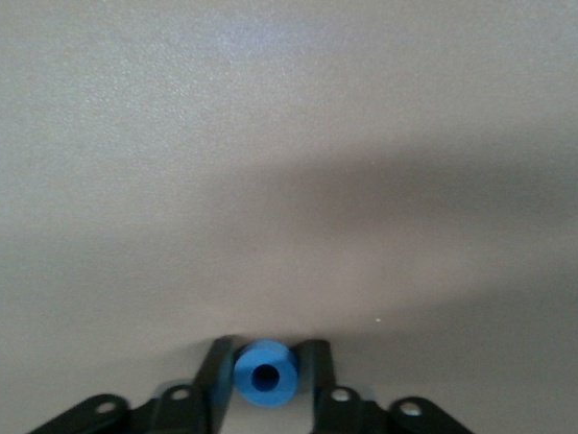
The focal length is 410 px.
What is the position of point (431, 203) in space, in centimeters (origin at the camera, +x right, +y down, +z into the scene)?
(5.1, -0.5, 14.2)

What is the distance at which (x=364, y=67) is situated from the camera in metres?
0.136

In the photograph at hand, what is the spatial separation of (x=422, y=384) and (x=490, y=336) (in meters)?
0.032

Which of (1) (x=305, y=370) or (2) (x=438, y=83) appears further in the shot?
(1) (x=305, y=370)

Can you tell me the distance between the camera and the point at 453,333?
150mm

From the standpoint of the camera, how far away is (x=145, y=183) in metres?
0.152

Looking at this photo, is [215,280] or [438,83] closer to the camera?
[438,83]

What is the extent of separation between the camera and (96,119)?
0.149m

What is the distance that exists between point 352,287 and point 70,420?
9.6cm

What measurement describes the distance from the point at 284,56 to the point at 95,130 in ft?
0.244

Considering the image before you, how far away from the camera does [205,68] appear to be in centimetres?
14.2

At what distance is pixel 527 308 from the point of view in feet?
0.478

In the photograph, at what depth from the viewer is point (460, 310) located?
148 millimetres

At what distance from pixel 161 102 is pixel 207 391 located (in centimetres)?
10.0

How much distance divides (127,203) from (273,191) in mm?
56

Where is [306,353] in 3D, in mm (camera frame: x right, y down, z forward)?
(7, 53, 157)

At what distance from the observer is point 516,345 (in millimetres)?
149

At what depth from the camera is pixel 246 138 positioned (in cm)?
14.5

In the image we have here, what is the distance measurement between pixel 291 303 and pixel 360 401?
49 mm

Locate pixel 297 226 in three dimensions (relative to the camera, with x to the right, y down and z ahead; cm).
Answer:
(0.3, 0.4, 14.9)
